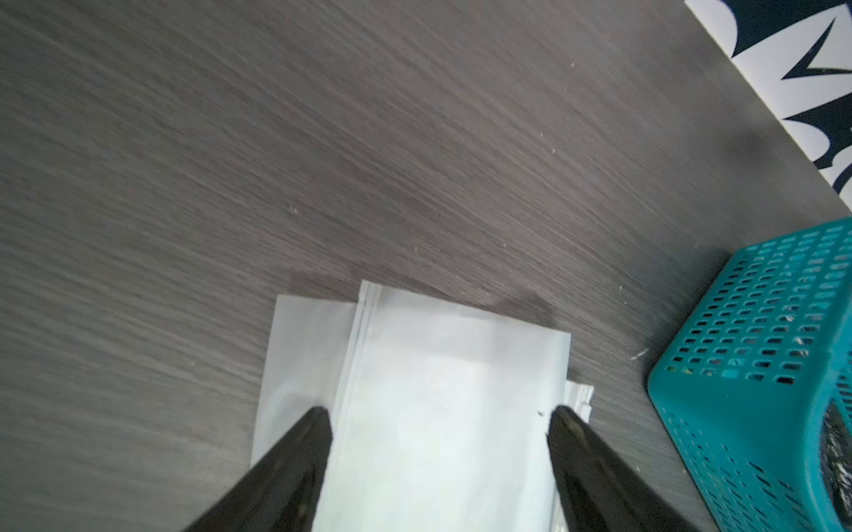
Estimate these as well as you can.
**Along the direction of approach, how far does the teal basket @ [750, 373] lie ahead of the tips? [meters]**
about 0.072m

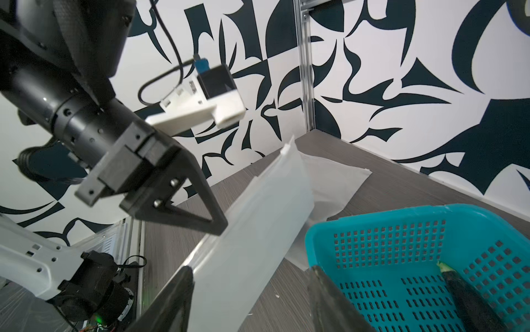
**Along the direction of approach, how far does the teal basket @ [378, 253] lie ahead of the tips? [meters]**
about 0.162m

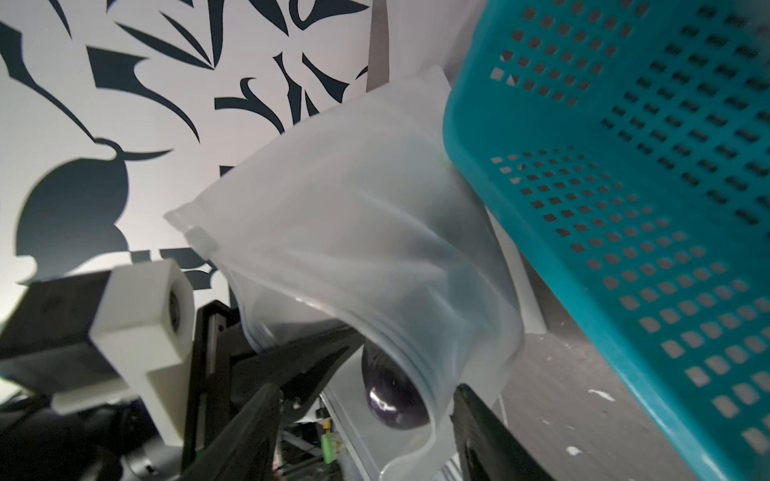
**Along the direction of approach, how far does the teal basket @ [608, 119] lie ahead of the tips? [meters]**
about 0.151m

